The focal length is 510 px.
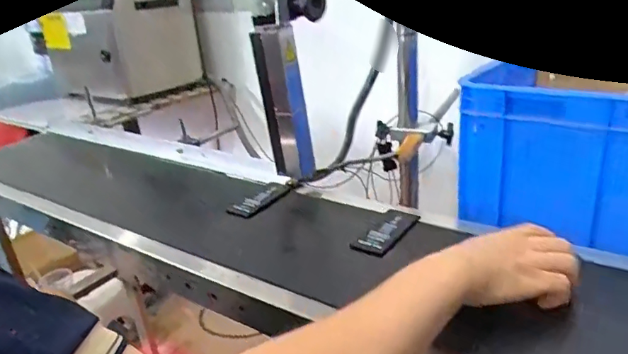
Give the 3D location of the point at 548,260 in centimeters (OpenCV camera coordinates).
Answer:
(21.2, 7.5, 45.9)

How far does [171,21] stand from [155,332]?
3.042 feet

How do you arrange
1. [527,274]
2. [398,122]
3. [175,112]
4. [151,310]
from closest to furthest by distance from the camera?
[527,274] < [398,122] < [175,112] < [151,310]

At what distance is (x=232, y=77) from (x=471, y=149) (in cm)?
105.6

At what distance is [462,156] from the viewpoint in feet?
2.513

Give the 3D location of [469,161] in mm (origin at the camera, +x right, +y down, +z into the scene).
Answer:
(234, -24, 763)

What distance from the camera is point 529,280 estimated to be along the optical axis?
438 millimetres

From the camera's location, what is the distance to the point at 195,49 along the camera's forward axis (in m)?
1.499

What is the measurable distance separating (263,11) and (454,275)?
40.5cm

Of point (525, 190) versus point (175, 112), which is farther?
point (175, 112)

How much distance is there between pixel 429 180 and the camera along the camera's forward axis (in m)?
1.054

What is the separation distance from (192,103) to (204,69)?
13.3 cm

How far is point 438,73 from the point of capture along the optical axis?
1.052 metres

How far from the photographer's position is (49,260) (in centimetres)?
154.2

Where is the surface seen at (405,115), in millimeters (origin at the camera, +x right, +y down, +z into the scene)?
(169, -113, 938)

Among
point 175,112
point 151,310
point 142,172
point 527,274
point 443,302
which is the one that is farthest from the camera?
point 151,310

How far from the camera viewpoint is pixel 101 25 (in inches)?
49.81

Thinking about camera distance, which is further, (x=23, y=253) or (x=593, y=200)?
(x=23, y=253)

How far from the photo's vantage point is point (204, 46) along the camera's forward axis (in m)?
1.521

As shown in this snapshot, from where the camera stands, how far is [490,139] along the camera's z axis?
28.89 inches

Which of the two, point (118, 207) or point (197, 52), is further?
point (197, 52)

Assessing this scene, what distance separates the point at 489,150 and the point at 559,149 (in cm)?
9.4

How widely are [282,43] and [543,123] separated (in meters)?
0.363
